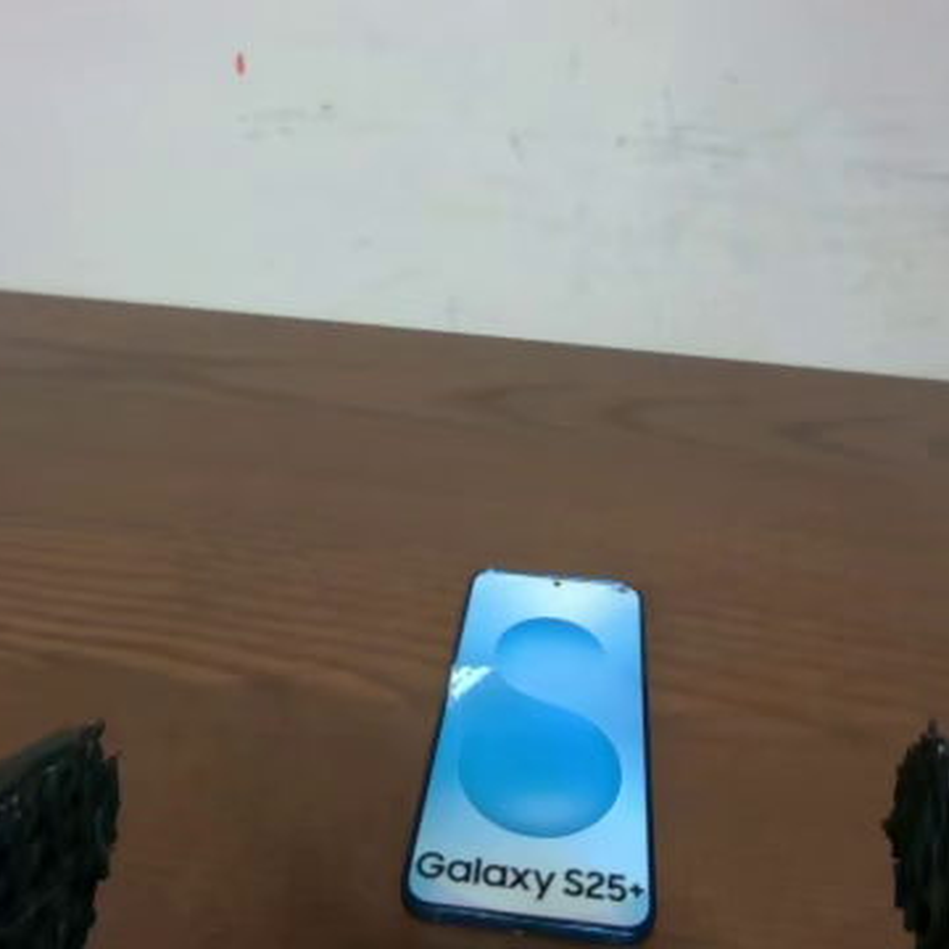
Prompt: If I wanted my jaws lined up with the phone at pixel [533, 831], how far would I slide sideways (cm)?
Response: Should be 0.7 centimeters right.

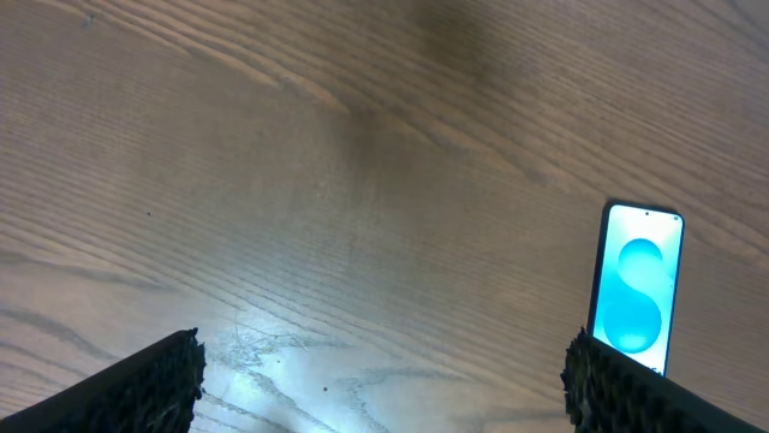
Prompt: If I wanted my jaws lined up with the phone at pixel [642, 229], how far would I slide sideways (cm)?
Response: Should be 22.7 centimeters right.

